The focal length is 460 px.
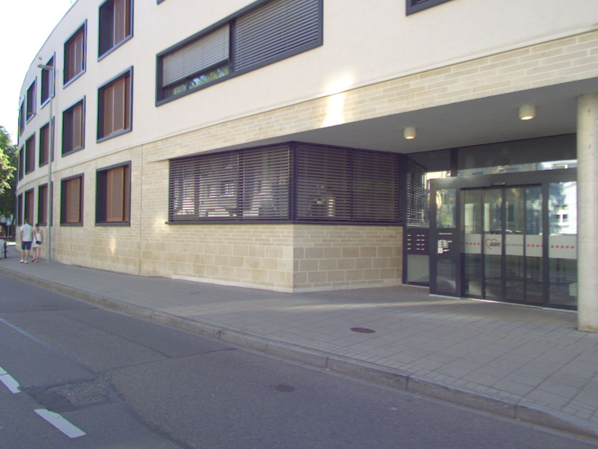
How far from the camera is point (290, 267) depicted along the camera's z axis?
33.2 ft

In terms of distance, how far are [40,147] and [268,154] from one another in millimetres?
18258

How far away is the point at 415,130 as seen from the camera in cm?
789

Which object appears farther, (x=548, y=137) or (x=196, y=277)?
(x=196, y=277)

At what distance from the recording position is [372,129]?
26.3 ft

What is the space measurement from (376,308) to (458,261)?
2.07 metres

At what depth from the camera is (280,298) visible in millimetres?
10245

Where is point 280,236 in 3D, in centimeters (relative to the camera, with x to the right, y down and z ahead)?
(-42, 27, 1029)

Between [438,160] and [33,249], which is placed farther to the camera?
[33,249]

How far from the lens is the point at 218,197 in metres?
11.5

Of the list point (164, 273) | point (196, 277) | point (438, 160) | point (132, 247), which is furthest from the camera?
point (132, 247)

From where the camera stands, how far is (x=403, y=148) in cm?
886

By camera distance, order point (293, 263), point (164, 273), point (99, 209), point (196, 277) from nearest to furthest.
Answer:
1. point (293, 263)
2. point (196, 277)
3. point (164, 273)
4. point (99, 209)

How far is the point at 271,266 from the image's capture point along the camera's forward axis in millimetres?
10411

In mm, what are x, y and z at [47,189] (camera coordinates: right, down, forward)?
(-11401, -1528, 19696)

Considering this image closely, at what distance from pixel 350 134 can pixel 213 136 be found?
4.03m

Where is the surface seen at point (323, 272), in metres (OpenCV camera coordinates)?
(0.55, 1.05, 10.57)

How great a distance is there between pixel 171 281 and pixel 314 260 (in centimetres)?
445

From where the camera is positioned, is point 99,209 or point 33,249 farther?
point 33,249

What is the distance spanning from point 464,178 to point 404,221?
347cm

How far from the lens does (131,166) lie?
1398 cm

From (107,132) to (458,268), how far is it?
12670 mm

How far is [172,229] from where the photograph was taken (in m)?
12.6
